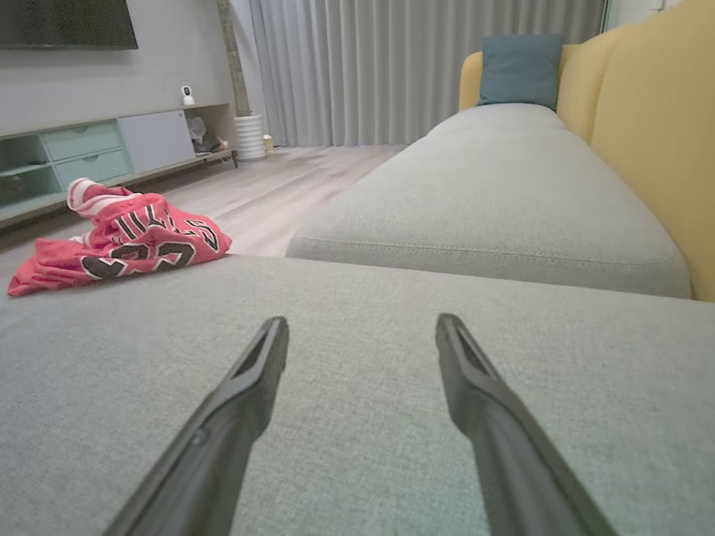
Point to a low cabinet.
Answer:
(66, 157)
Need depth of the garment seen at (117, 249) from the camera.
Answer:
37.2cm
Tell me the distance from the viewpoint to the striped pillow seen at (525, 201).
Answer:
I'd need a view that shows the striped pillow, and this one doesn't.
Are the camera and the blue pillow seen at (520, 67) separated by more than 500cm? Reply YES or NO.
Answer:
NO
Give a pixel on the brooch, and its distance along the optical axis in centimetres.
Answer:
This image doesn't seem to have a brooch in it.
